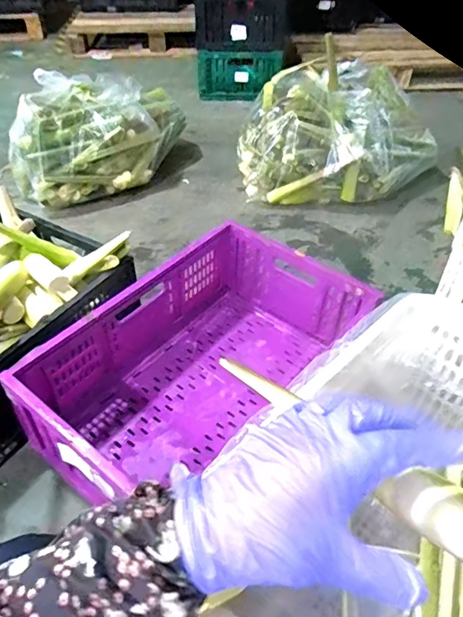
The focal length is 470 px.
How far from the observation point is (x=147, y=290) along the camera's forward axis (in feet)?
3.08

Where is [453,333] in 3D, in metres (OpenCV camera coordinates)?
(0.364, 0.041, 0.772)

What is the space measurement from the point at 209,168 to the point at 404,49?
1.49m

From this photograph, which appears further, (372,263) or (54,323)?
(372,263)

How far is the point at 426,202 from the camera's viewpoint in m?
1.56

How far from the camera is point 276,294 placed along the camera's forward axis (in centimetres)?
111.6

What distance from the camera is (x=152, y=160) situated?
156.9 cm

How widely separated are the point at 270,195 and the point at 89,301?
0.79 metres

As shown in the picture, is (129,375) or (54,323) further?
(129,375)

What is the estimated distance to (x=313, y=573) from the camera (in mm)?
253

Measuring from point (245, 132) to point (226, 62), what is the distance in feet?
2.57

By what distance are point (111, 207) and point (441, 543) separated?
1.42 m

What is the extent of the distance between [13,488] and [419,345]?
0.80 meters

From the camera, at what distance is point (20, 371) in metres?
0.77

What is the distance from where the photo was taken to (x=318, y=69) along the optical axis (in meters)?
1.67

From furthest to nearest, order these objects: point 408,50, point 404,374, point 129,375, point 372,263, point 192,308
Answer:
point 408,50
point 372,263
point 192,308
point 129,375
point 404,374

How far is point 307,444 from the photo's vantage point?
0.27 meters

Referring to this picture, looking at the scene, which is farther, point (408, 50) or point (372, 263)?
point (408, 50)

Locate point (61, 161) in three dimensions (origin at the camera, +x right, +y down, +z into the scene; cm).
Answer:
(-51.8, -44.8, 143.5)

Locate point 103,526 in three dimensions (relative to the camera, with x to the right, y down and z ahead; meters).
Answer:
(-0.070, 0.119, 0.259)

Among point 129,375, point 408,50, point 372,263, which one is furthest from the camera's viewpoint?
point 408,50

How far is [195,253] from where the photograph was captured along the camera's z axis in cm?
101.1

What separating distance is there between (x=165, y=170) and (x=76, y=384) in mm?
1124
